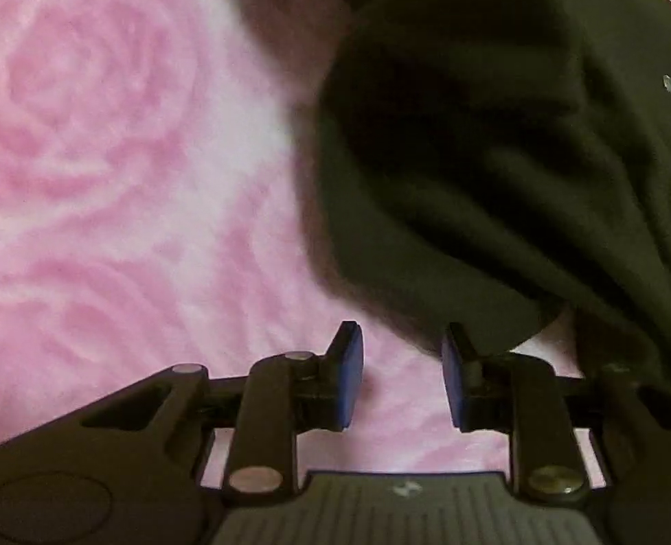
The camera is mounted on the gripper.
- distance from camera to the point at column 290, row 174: 7.0 in
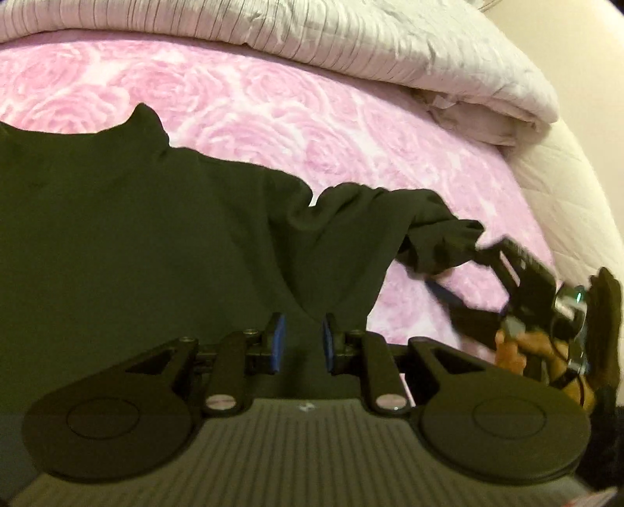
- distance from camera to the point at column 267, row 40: 12.3 in
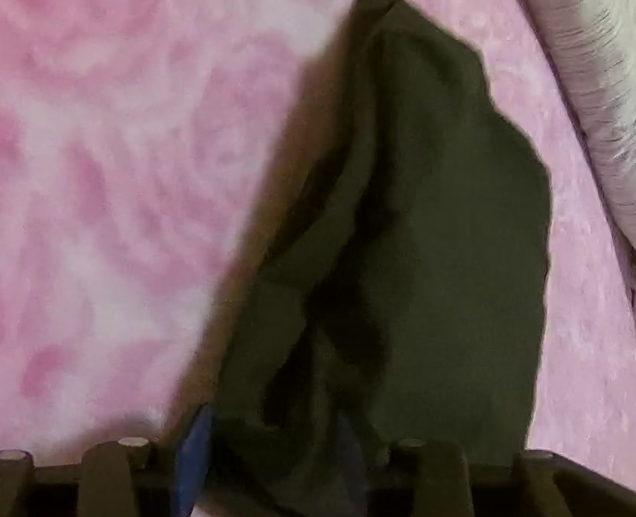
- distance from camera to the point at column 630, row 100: 25.0 in
